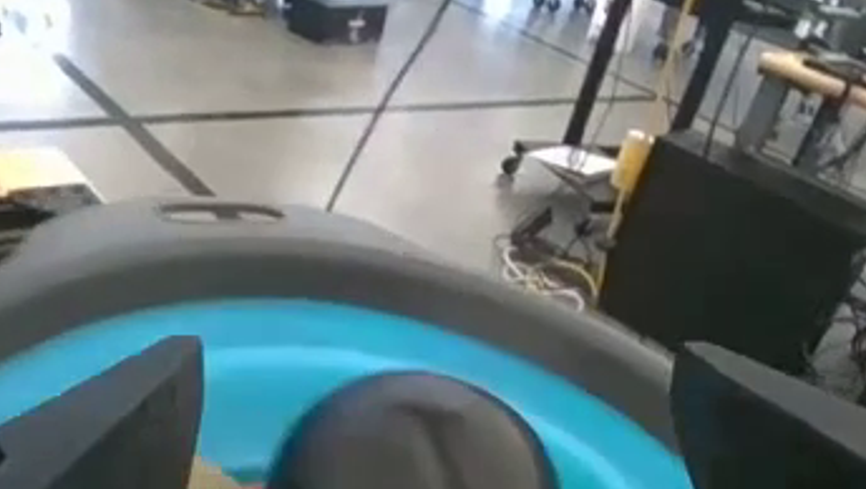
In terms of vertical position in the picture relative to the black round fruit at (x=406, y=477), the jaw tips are further up.
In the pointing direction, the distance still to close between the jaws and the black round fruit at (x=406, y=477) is 0.01 metres.
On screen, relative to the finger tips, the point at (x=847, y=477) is lower.
